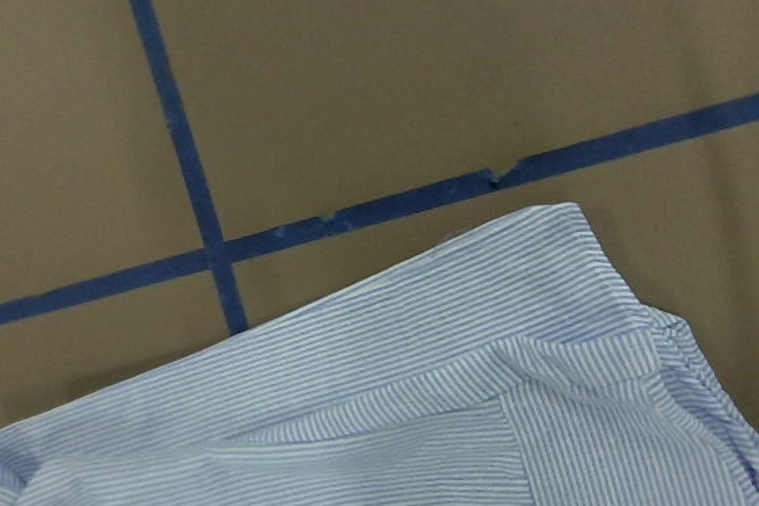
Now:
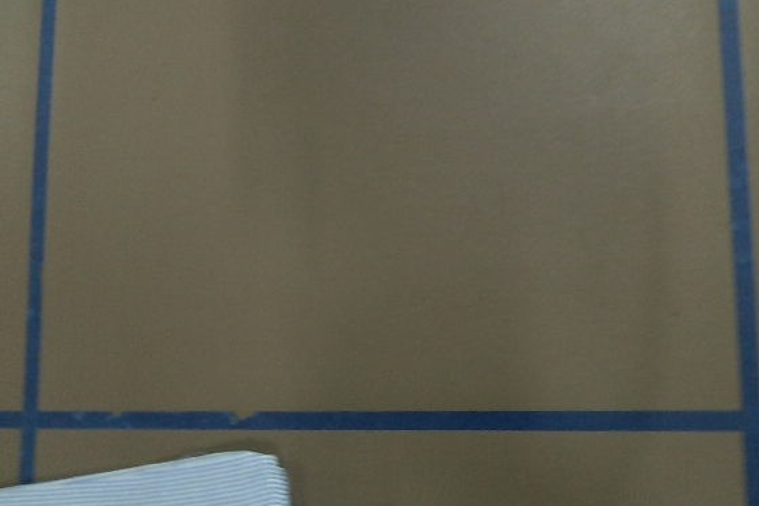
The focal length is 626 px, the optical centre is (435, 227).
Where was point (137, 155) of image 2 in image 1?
out of view
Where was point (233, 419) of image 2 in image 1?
[494, 177]
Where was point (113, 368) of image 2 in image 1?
[305, 160]
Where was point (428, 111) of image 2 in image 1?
out of view
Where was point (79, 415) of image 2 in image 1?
[279, 232]
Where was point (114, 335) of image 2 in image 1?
[294, 118]
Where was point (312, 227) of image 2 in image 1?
out of view
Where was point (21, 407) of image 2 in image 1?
[201, 243]
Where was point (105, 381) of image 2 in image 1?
[300, 180]
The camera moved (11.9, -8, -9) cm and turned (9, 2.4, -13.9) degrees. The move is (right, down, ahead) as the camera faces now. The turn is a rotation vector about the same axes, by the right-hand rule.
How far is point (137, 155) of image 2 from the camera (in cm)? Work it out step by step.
Same point in image 1: out of view, so can't triangulate
Estimated depth ≈ 36.5 cm
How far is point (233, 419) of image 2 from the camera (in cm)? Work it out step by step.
Same point in image 1: (494, 177)
Lens distortion: small
Corrected for the turn = (494, 177) rotated by (-9, -2.4, 13.9) degrees = (466, 287)
Disparity in x = 466 - 233 = 233 px
Pixels from centre = 466 - 435 = 31 px
Depth = (focal length × move right - pixels from centre × move ahead) / disparity = (626 × 11.9 - 31 × (-9)) / 233 = (7449.4 - (-279)) / 233 = 7728.4 / 233 = 33.2 cm
